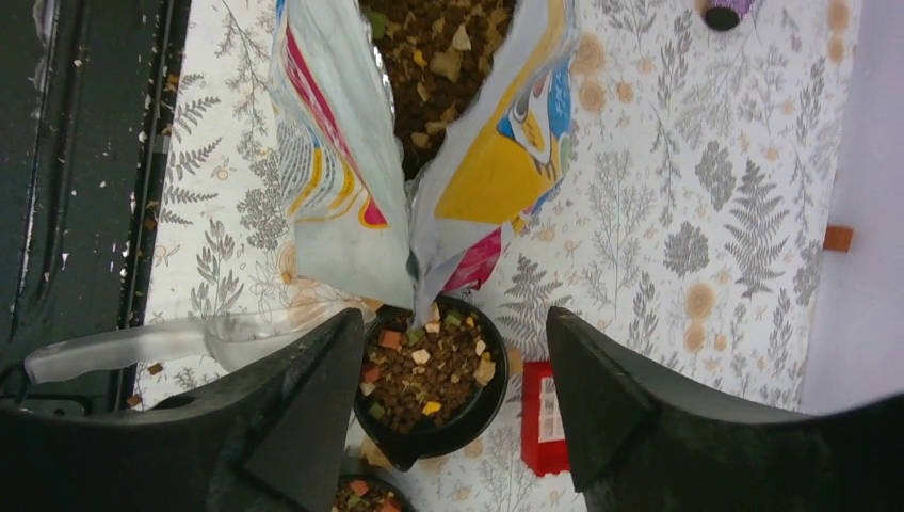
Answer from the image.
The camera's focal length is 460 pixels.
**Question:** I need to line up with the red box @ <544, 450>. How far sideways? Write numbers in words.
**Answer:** Nine centimetres right

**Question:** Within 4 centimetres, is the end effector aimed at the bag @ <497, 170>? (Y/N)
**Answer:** Y

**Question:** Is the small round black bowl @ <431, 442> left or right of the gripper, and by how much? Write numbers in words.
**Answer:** Two centimetres left

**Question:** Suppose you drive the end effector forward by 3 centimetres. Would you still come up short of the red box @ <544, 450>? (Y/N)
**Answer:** Y

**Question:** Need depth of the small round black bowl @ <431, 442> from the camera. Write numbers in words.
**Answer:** Thirty-eight centimetres

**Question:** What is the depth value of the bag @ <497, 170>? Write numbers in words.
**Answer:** Eighteen centimetres

